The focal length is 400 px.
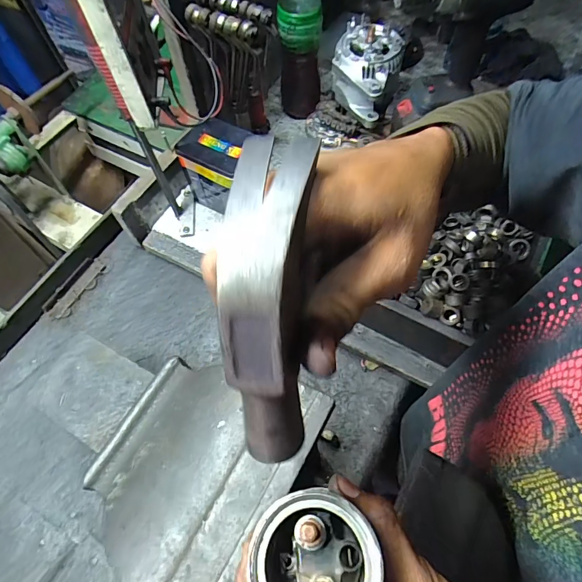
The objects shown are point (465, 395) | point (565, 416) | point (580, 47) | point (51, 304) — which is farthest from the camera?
point (580, 47)

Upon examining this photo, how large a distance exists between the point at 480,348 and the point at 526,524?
0.167m

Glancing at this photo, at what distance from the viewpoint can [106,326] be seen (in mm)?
686

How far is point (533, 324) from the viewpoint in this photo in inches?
13.10

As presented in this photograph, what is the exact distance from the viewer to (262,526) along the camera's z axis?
202 millimetres

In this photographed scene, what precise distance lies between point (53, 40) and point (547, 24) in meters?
1.628

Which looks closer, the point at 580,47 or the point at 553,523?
the point at 553,523

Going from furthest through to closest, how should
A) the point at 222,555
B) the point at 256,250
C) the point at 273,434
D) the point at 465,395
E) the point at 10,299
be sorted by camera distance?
the point at 10,299
the point at 465,395
the point at 222,555
the point at 273,434
the point at 256,250

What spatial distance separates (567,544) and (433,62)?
93.6cm

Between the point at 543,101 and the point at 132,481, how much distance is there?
449 mm

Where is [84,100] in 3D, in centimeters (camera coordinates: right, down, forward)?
(-55.5, -51.1, 107.2)

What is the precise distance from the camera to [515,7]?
48.3 cm

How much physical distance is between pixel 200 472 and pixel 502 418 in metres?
0.254

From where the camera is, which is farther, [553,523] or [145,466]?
[145,466]

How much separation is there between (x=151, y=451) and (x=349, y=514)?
0.222 m

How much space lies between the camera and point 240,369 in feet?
0.491

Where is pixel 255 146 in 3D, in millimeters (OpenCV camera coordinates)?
(-14, -59, 162)

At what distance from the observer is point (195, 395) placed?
37.2cm

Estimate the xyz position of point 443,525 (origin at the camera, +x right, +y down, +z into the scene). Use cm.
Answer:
(10.7, 16.5, 28.0)

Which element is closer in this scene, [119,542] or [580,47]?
[119,542]

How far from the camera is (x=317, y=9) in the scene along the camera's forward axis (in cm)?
67.6

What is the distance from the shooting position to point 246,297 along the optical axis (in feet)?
0.452

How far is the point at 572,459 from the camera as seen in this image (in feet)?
0.803
